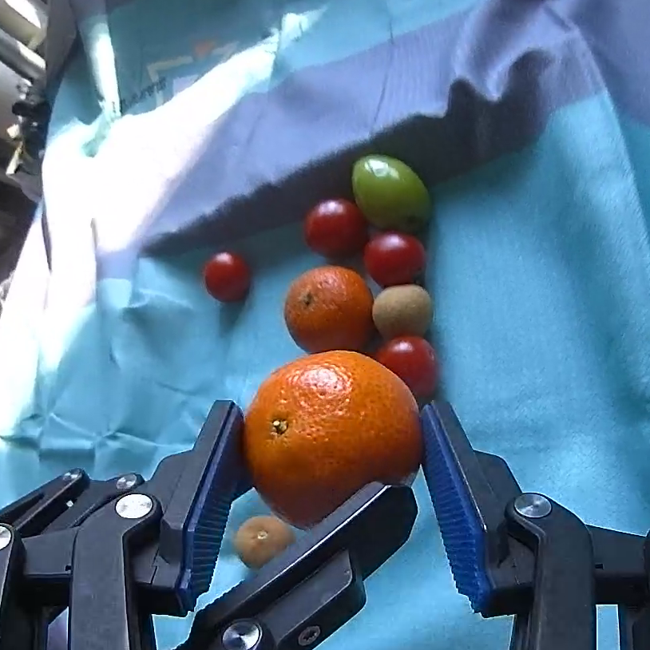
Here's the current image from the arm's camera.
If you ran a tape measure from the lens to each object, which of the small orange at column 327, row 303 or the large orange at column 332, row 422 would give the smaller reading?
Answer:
the large orange
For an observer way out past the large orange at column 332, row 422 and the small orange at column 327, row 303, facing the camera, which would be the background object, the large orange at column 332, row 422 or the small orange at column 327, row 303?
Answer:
the large orange
